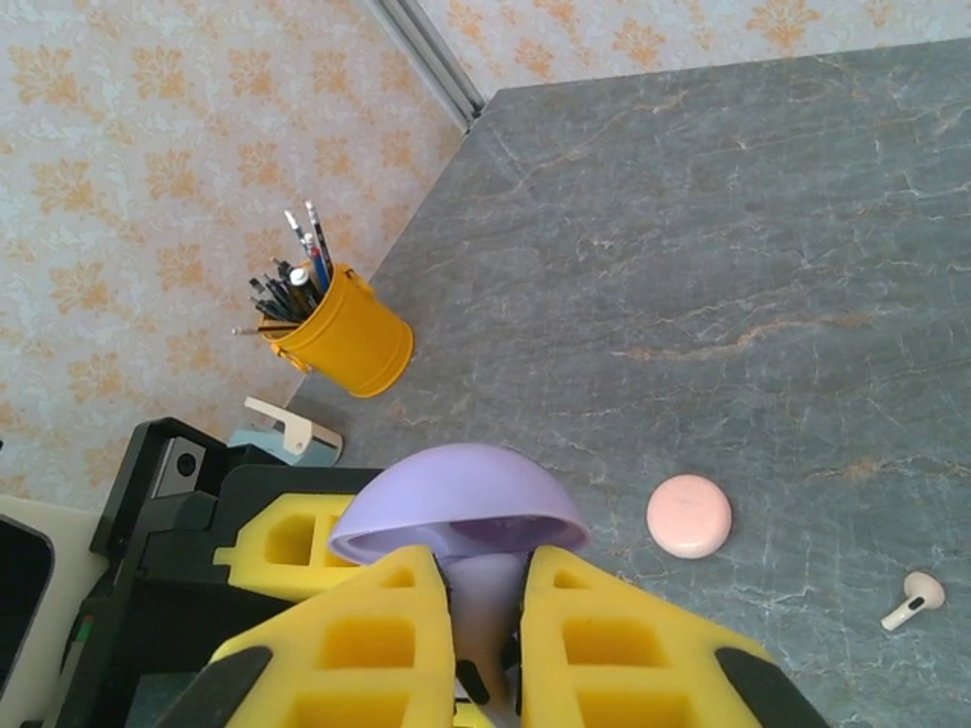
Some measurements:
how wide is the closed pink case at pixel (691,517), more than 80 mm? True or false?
false

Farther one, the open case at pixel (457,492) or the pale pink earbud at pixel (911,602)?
the pale pink earbud

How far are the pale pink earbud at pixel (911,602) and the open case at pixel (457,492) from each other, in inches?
approx. 11.6 in

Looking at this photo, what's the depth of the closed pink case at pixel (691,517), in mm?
approx. 347 mm

